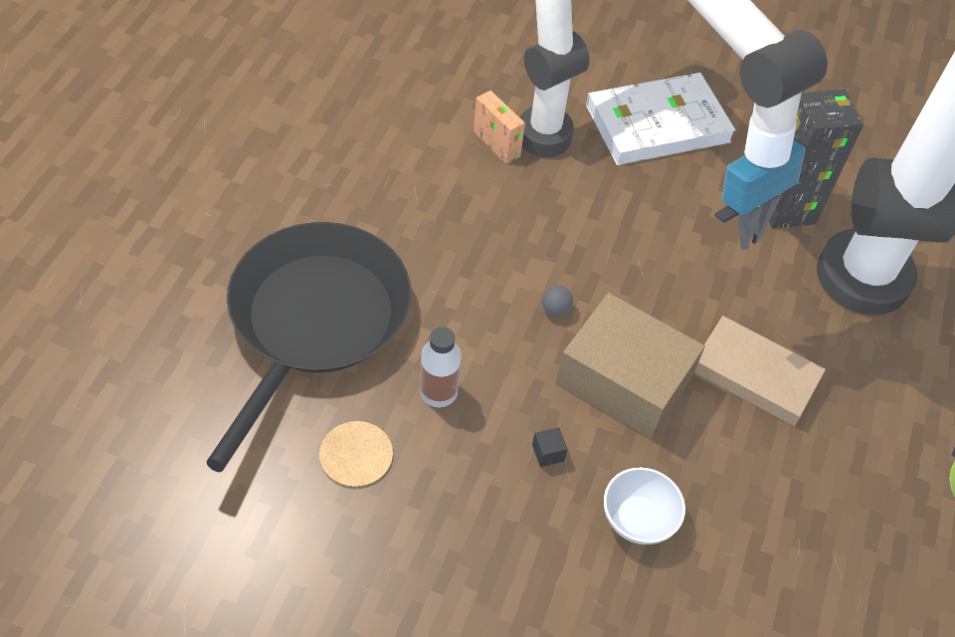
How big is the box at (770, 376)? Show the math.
True size: about 14.9 cm
Edge pixels: (706, 342), (810, 397)
Size in pixels = sqrt((810 - 706)^2 + (397 - 342)^2) = 118 px
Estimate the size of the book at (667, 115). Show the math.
True size: about 19.8 cm
Edge pixels: (599, 129), (720, 105)
Size in pixels = sqrt((720 - 599)^2 + (129 - 105)^2) = 123 px
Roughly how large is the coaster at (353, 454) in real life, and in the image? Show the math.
True size: about 8.9 cm
Edge pixels: (319, 454), (392, 454)
Size in pixels = 392 - 319 = 73 px
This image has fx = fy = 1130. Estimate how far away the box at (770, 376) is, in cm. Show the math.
Distance = focal length * true size / size in pixels = 1130 * 14.9 / 118 = 142.7 cm
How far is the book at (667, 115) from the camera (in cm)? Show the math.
Distance = focal length * true size / size in pixels = 1130 * 19.8 / 123 = 181.9 cm
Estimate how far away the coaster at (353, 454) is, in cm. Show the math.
Distance = focal length * true size / size in pixels = 1130 * 8.9 / 73 = 137.8 cm
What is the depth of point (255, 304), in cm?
150.7
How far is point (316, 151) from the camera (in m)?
1.68
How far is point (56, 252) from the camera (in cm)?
154.0
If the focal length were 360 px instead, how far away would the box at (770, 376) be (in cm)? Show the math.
Distance = focal length * true size / size in pixels = 360 * 14.9 / 118 = 45.5 cm
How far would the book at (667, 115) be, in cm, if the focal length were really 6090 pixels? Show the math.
Distance = focal length * true size / size in pixels = 6090 * 19.8 / 123 = 980.3 cm
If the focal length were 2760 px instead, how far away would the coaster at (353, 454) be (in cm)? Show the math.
Distance = focal length * true size / size in pixels = 2760 * 8.9 / 73 = 336.5 cm
